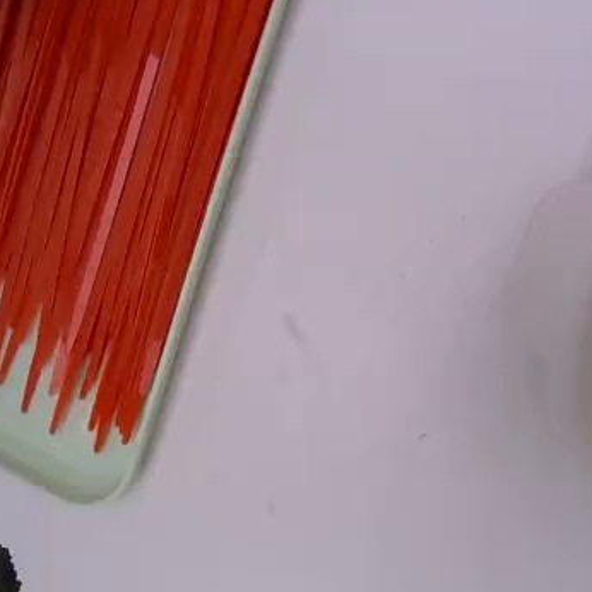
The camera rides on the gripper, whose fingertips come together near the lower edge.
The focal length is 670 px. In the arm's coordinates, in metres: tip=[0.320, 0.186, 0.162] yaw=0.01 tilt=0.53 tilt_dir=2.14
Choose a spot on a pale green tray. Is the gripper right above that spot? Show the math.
Pale green tray: at (62, 462)
Spot straight below the gripper: (479, 407)
Gap right in the picture ≈ -0.209 m
Gap up in the picture ≈ -0.033 m
Picture right, in the arm's axes = (cos(yaw), sin(yaw)) = (cos(0.01), sin(0.01)) = (1.000, 0.010)
Picture up, in the arm's axes = (-sin(yaw), cos(yaw)) = (-0.010, 1.000)
Move = gap right × picture right + gap up × picture up = -0.209 × (1.000, 0.010) + (-0.033) × (-0.010, 1.000) = (-0.209, -0.035) m
Target = tip + move = (0.320, 0.186) + (-0.209, -0.035) = (0.111, 0.151) m
Length of the move = √((-0.209)² + (-0.035)²) = 0.212 m
Lined up (within 0.02 m)? 0.212 ≥ 0.02, so no
